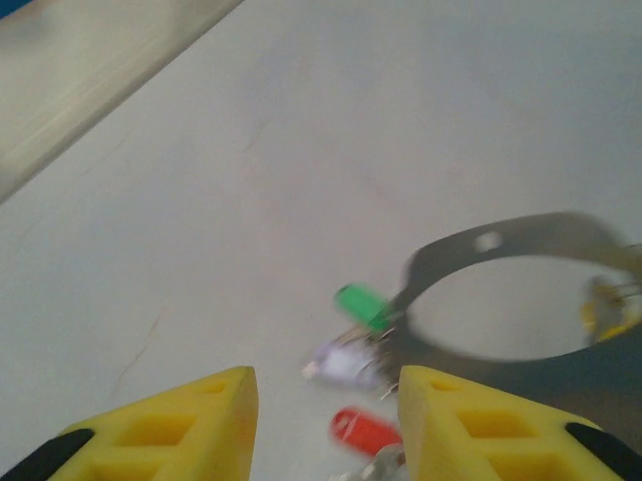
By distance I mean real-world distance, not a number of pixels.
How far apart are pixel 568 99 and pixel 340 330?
31.2 cm

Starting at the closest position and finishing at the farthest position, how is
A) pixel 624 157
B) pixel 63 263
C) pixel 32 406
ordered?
pixel 32 406 < pixel 624 157 < pixel 63 263

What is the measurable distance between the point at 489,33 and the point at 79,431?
53.8 centimetres

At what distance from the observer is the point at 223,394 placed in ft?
0.251

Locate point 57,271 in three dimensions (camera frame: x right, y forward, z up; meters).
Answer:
(-0.248, 0.367, -0.029)

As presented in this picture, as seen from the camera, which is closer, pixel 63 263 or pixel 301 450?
pixel 301 450

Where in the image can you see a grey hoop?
[506,242]

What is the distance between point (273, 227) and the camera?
1.144ft

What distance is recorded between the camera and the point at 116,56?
52.6cm

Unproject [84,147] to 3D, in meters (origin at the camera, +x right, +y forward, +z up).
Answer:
(-0.289, 0.477, 0.113)

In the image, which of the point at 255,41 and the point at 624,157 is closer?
the point at 624,157

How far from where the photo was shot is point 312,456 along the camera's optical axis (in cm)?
23.8

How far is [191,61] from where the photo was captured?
553 millimetres

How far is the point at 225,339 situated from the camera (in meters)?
0.295

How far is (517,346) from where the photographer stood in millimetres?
253

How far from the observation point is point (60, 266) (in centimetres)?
37.0

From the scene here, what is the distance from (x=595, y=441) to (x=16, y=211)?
1.749 feet

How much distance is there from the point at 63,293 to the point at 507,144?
42.1cm
